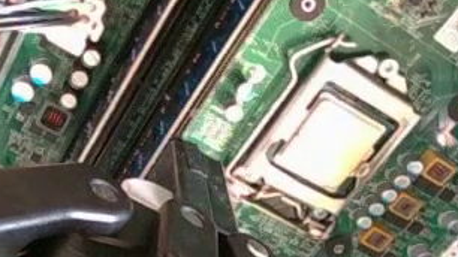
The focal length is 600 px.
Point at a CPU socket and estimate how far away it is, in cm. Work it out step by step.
Pixel: (334, 124)
Edge pixels: (265, 210), (377, 74)
Span in the image = √((377 - 265)² + (210 - 74)²) = 176 px
Real span ≈ 6.8 cm
Distance from the camera = focal length · real span / span in the image = 600 · 6.8 / 176 = 23.2 cm
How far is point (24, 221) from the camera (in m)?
0.10
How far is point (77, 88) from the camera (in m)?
0.21
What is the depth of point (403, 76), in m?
0.22
